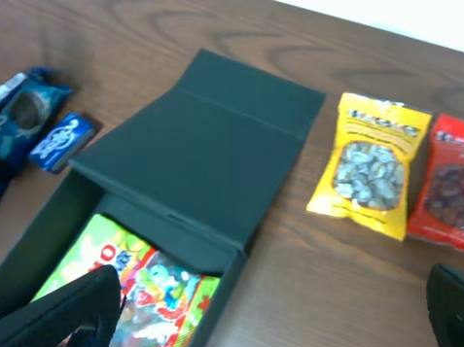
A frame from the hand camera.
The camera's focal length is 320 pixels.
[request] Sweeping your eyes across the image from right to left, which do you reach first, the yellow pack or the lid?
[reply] The yellow pack
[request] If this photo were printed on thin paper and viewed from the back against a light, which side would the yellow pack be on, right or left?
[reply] Left
